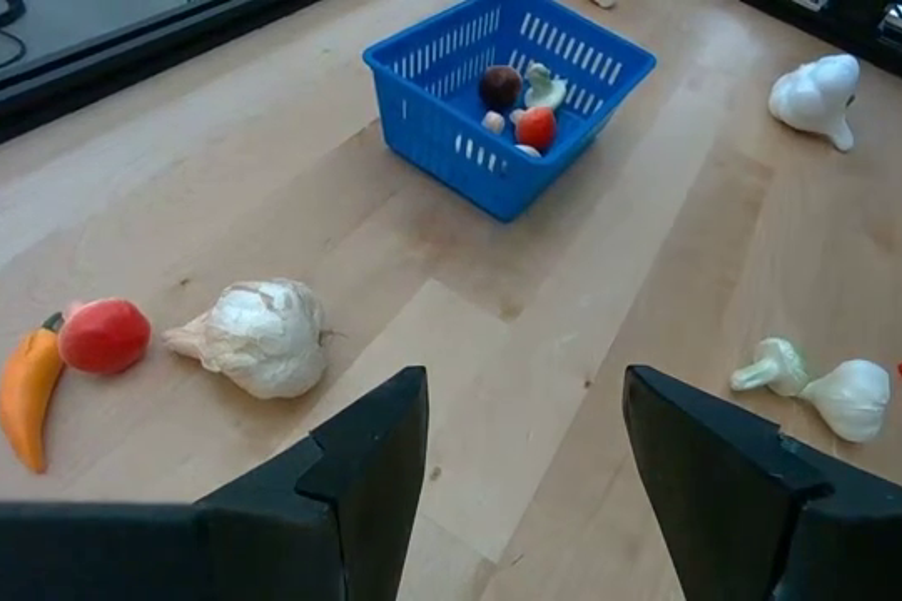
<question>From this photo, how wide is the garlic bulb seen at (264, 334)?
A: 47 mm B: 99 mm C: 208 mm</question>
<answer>A</answer>
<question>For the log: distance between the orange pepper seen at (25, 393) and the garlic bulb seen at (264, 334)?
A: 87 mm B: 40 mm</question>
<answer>A</answer>
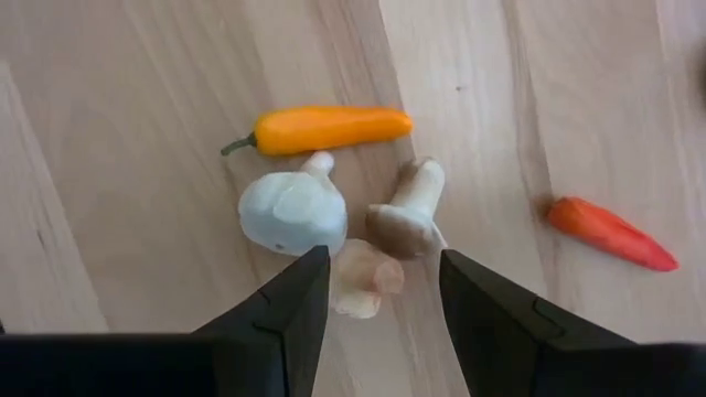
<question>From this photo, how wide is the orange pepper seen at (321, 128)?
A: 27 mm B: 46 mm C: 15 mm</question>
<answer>C</answer>
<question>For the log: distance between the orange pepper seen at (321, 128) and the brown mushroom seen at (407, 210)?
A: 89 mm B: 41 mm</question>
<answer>B</answer>
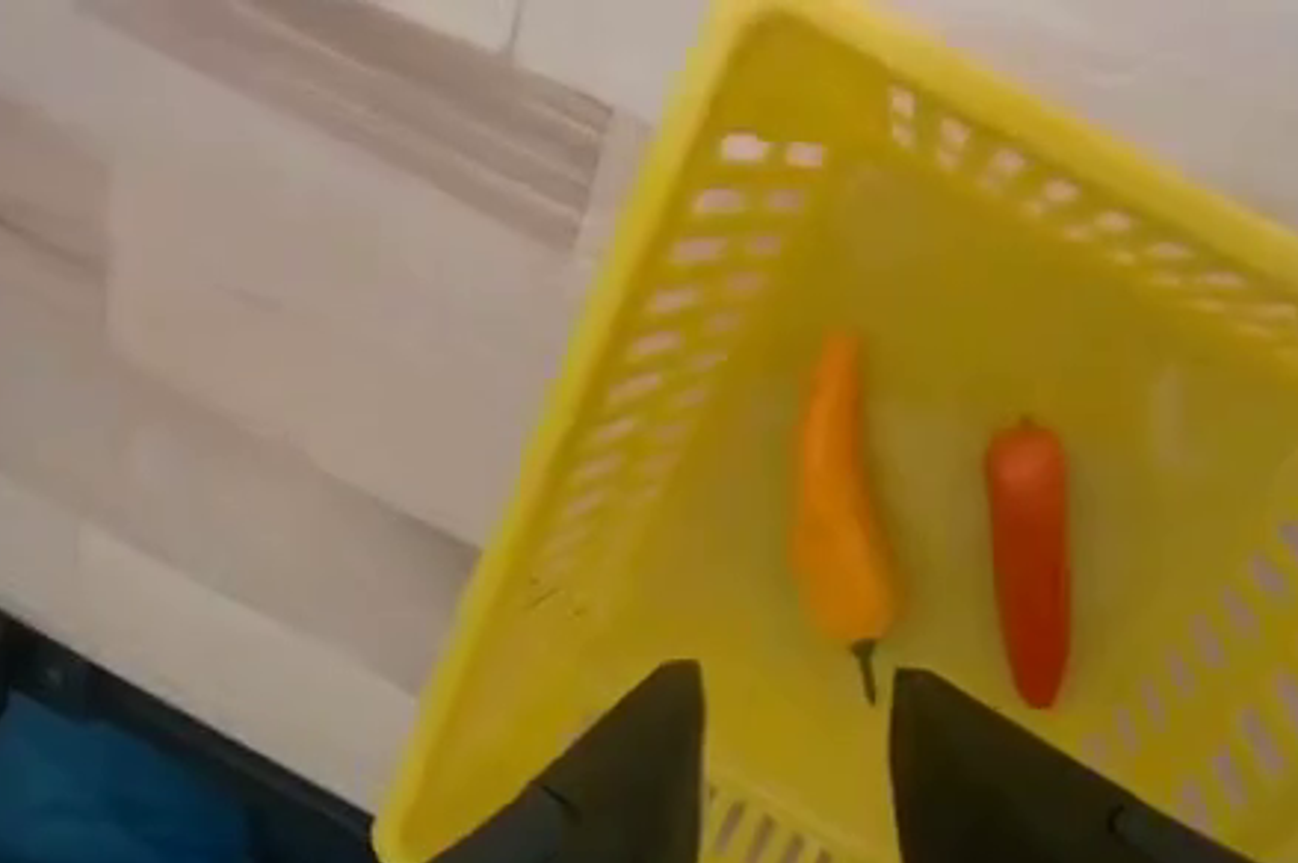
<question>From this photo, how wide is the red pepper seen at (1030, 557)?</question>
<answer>12 mm</answer>
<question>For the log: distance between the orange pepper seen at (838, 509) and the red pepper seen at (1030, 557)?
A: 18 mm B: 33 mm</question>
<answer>B</answer>
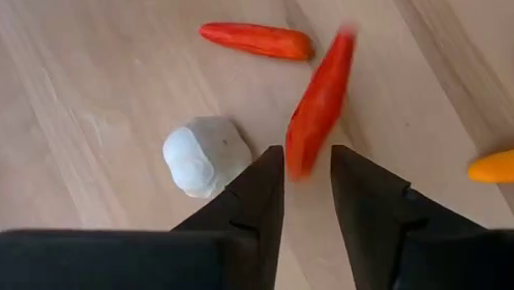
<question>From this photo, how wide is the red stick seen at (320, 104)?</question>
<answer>18 mm</answer>
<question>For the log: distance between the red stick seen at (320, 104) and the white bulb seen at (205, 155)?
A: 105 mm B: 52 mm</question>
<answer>B</answer>
